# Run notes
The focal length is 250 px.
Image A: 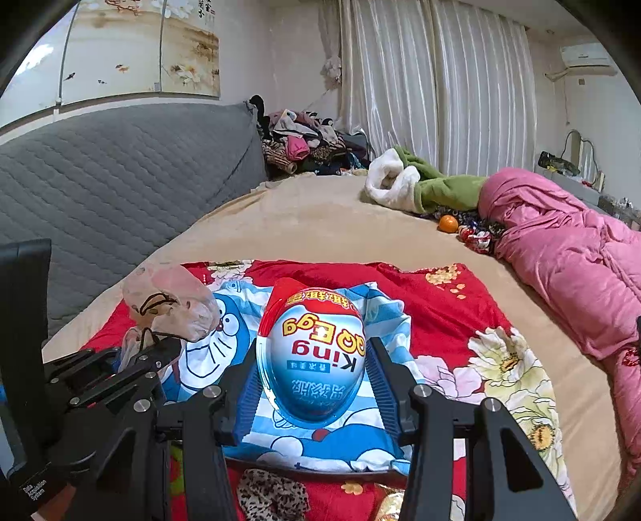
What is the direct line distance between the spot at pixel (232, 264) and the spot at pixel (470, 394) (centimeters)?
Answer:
About 53.4 cm
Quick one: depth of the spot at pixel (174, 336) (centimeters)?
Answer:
About 15.4 cm
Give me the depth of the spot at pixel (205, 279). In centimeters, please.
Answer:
About 51.6 cm
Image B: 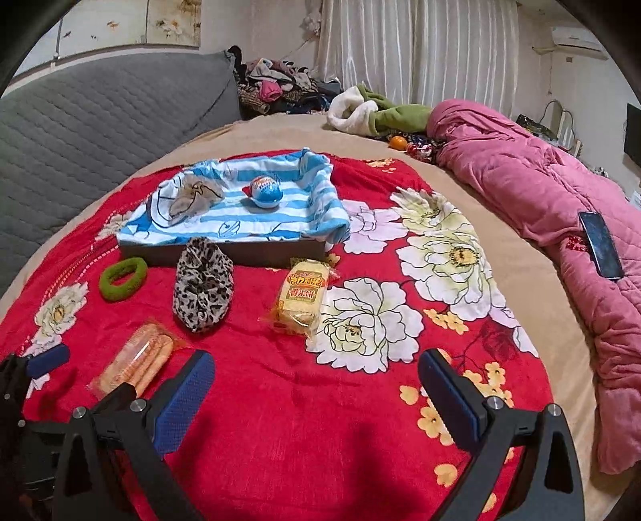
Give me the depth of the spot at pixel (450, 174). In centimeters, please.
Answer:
About 58.0 cm
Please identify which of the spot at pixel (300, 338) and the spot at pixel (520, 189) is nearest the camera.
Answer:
The spot at pixel (300, 338)
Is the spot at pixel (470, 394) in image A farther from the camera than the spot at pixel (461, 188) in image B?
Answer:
Nope
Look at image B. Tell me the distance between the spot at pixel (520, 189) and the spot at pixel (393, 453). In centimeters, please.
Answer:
About 54.8 cm
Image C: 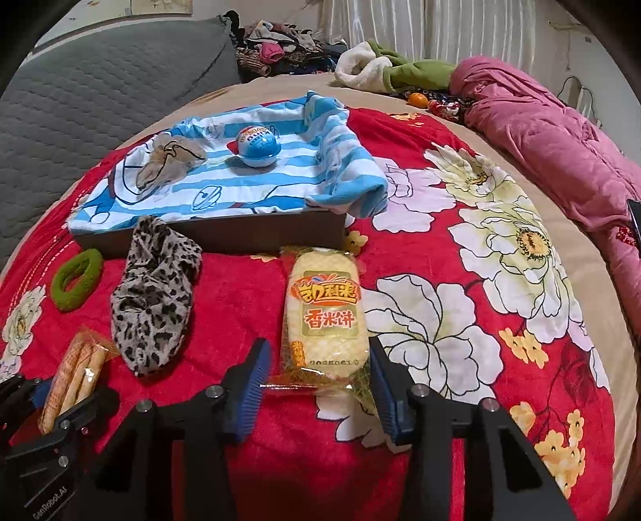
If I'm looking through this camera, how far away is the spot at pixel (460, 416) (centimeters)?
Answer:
About 6.4 cm
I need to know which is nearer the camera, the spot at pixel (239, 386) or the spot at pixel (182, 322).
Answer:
The spot at pixel (239, 386)
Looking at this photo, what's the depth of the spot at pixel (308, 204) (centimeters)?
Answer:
About 15.4 cm
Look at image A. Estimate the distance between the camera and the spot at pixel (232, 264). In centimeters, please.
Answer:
About 55.2 cm
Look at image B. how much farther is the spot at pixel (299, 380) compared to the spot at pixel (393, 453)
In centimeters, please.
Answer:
About 5.3 cm
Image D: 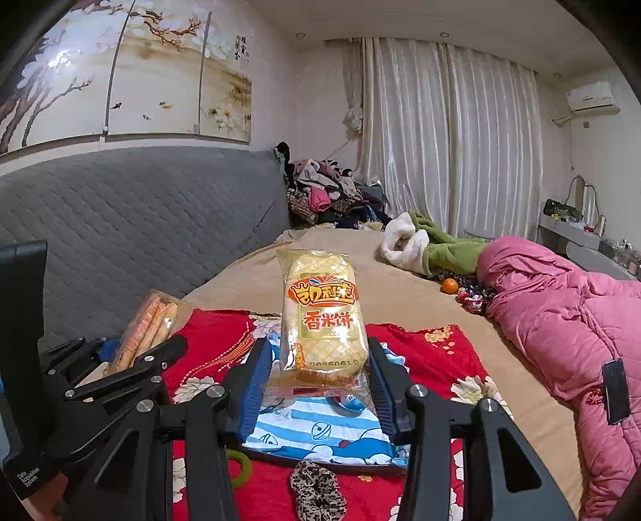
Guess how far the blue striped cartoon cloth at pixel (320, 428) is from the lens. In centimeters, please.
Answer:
About 37.3 cm
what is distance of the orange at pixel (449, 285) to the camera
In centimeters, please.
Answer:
About 83.7 cm
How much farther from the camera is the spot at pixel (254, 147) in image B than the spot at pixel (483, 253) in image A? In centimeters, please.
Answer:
13.6 cm
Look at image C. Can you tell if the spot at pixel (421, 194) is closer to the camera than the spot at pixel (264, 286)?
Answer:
Nope
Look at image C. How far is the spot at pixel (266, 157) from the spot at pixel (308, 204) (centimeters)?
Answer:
About 12.9 cm
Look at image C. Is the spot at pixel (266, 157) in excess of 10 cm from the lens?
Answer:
Yep
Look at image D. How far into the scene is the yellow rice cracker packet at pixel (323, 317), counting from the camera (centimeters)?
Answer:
About 11.7 cm
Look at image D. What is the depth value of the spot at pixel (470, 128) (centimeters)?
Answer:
About 185.4 cm
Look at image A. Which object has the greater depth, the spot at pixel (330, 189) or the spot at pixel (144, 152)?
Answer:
The spot at pixel (330, 189)
